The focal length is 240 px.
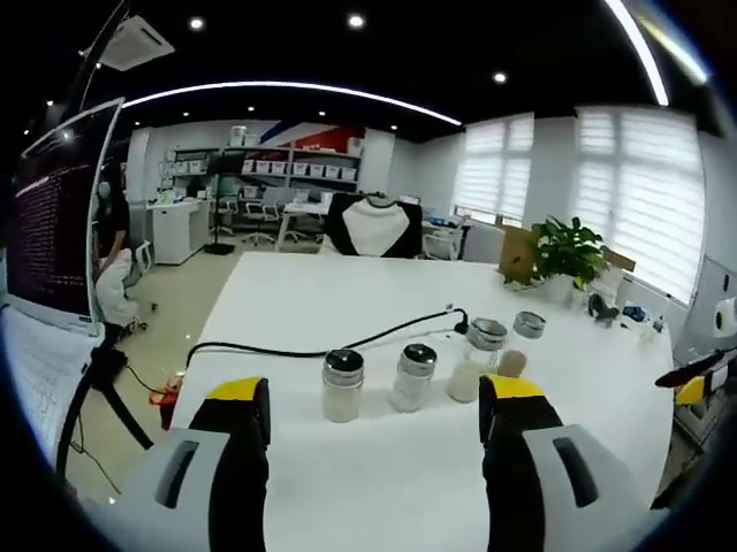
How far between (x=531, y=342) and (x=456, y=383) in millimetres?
143

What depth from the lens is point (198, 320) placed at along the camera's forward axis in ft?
4.92

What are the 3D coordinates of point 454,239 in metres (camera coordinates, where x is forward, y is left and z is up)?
(2.654, -0.889, 0.385)

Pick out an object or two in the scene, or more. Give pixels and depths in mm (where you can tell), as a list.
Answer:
- white table (288,288): 604 mm
- black cable (276,351)

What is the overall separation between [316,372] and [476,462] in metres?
0.26

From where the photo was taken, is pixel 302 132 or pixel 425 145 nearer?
pixel 302 132

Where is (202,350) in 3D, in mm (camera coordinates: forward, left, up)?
(306, 285, -126)

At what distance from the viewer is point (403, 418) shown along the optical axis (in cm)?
27.3

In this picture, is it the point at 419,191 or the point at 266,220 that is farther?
the point at 419,191

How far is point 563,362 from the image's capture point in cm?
40.3

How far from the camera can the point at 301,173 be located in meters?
4.24

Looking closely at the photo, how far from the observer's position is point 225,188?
8.945ft

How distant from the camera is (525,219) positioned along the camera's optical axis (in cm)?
258.1

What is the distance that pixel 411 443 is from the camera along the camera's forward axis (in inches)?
9.20

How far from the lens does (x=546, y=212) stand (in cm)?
225.9

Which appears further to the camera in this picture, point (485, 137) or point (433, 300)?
point (485, 137)

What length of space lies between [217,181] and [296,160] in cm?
195.5

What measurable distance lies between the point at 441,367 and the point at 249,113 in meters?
5.48
